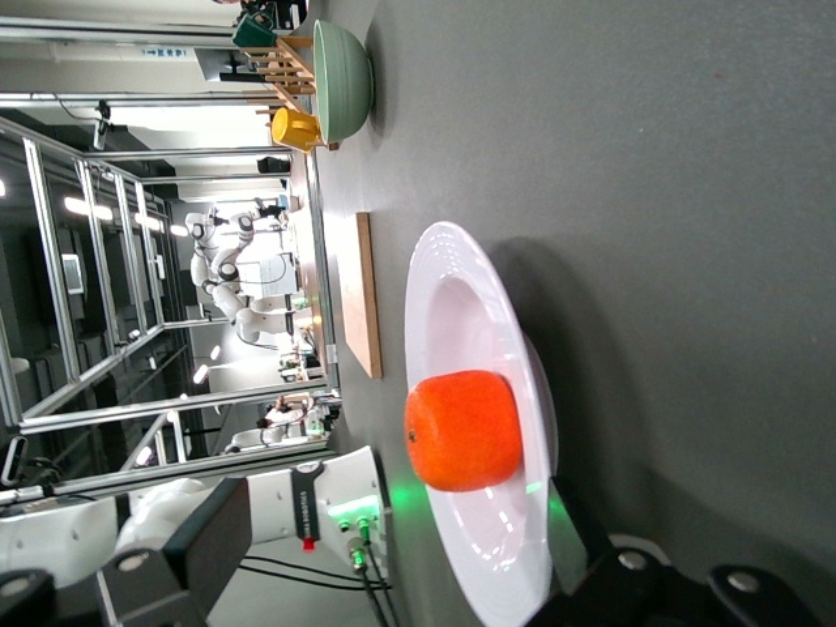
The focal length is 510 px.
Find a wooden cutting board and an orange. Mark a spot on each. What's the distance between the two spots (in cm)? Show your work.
Wooden cutting board: at (355, 251), depth ≈ 73.9 cm
Orange: at (463, 421), depth ≈ 25.5 cm
Offset in the image plane ≈ 18.8 cm
Depth offset = 73.9 - 25.5 = 48.4 cm
Distance = √(offset in the image plane² + depth offset²) = √(18.8² + 48.4²) = 51.9 cm
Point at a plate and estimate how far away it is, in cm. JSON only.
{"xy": [463, 327], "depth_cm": 32.2}
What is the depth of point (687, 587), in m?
0.10
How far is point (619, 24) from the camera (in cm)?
17.0
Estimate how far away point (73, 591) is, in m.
0.11
